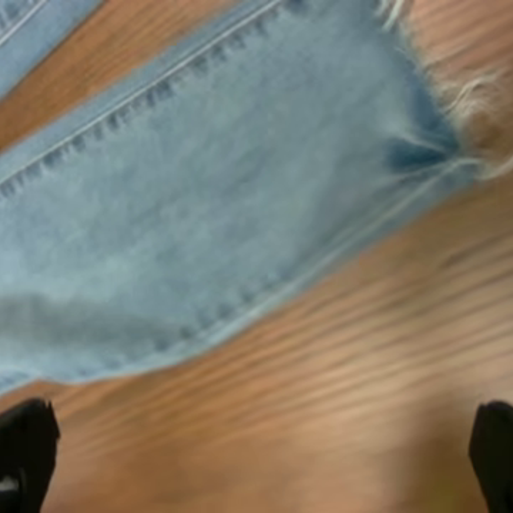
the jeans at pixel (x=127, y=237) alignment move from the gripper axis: Left: 8.5 cm, down: 3.7 cm.
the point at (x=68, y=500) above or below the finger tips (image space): Below.
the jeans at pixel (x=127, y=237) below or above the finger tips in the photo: Above.
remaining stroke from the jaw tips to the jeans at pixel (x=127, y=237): 19.1 cm.
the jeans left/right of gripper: Left.
